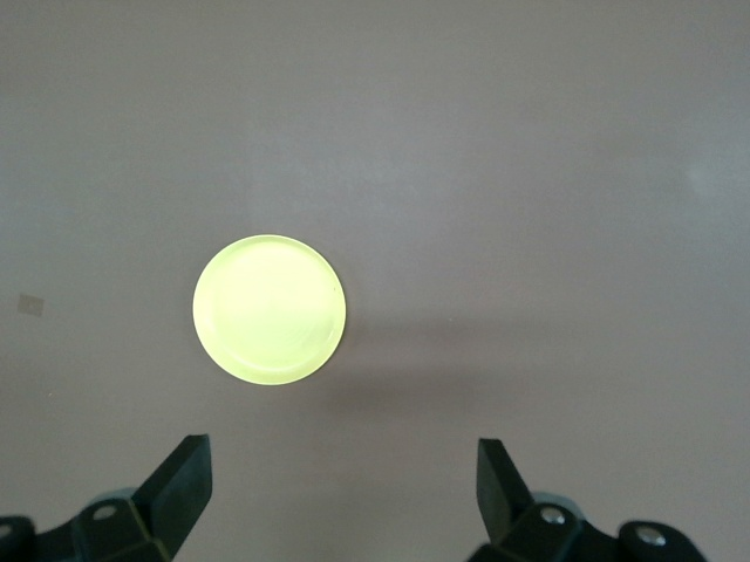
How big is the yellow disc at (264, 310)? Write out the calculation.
Physical size ≈ 18.6 cm
Opposite edges: (193, 310), (345, 310)
Size in the image = 345 − 193 = 152 px
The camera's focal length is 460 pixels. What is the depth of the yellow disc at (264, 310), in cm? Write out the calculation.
Distance from the camera = focal length × physical size / size in the image = 460 × 18.6 / 152 = 56.3 cm
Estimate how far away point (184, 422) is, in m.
0.580
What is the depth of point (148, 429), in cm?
58.0
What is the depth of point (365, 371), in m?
0.577
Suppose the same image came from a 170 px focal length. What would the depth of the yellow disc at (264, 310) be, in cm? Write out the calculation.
Distance from the camera = focal length × physical size / size in the image = 170 × 18.6 / 152 = 20.8 cm
